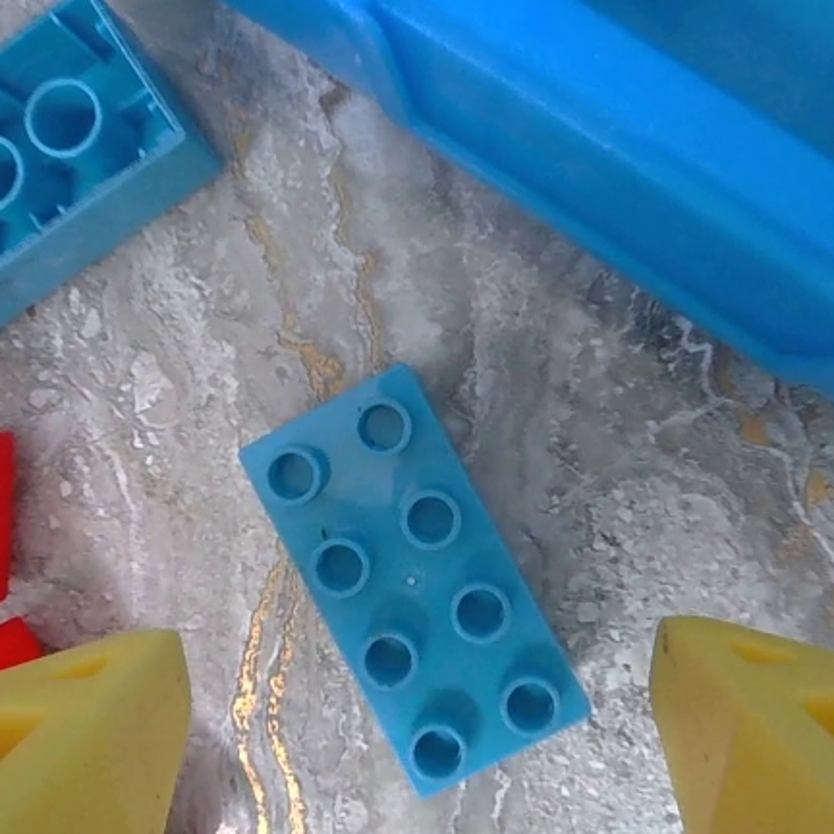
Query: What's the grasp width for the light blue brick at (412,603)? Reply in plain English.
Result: Best guess: 1.2 inches.
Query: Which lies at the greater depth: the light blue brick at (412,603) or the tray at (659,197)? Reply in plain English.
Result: The light blue brick is the farther one.
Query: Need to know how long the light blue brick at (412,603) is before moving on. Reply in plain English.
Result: I'd put the light blue brick at (412,603) at 2.5 inches.
